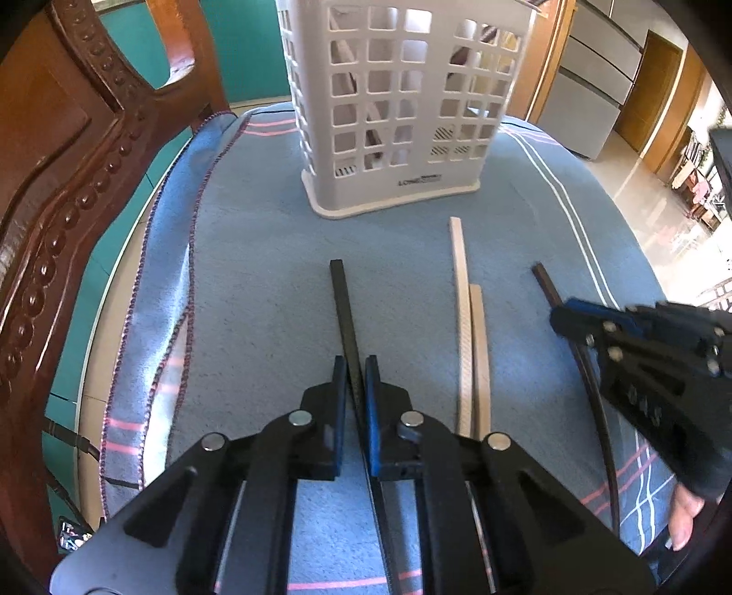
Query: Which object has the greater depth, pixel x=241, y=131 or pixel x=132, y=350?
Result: Pixel x=241, y=131
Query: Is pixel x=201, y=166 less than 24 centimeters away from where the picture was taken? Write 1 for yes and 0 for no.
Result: 1
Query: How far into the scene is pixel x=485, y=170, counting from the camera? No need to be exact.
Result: Approx. 21 centimeters
